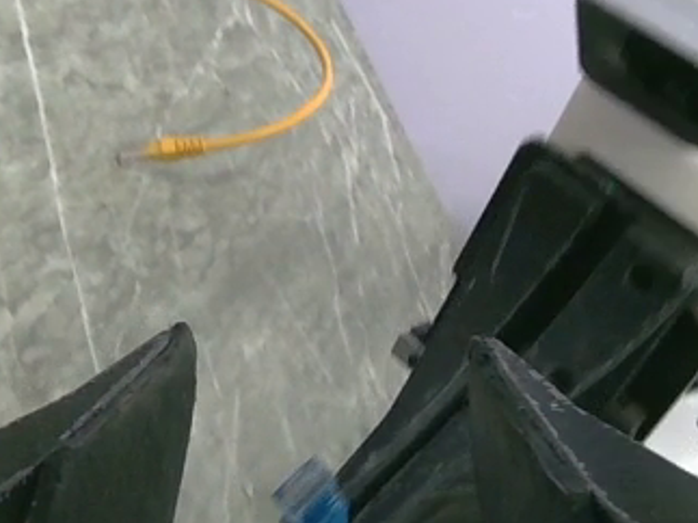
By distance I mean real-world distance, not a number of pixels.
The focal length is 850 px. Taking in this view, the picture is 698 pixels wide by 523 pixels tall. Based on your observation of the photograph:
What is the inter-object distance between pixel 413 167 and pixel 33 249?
45.5cm

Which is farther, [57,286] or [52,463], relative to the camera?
[57,286]

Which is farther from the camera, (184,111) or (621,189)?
(184,111)

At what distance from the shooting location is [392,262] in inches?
26.32

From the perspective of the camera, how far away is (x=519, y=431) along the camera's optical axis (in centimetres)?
10.5

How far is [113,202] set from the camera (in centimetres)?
43.0

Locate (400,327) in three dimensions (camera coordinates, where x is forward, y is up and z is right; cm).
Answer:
(64.4, -5.0, 4.0)

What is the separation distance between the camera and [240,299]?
19.30 inches

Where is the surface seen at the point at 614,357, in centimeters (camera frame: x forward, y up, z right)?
(20.8, -2.4, 6.6)

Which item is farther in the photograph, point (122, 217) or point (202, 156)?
point (202, 156)

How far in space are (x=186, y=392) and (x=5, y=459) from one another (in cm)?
6.4

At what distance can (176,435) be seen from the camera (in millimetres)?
141

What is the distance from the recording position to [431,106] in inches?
31.40

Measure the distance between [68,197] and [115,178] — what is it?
38 mm

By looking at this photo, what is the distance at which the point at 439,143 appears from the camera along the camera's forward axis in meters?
0.805

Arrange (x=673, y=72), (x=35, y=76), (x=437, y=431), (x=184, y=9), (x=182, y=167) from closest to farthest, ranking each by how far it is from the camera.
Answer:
(x=673, y=72) < (x=437, y=431) < (x=35, y=76) < (x=182, y=167) < (x=184, y=9)

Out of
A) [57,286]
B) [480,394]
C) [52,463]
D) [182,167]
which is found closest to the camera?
[52,463]

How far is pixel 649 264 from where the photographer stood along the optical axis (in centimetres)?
20.5

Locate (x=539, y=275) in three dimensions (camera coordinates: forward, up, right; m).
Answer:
(0.217, -0.004, 0.049)

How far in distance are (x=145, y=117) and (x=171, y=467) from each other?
367mm

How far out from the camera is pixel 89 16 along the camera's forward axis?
467 mm

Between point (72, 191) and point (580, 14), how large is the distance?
11.15 inches

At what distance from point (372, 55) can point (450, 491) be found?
0.636m
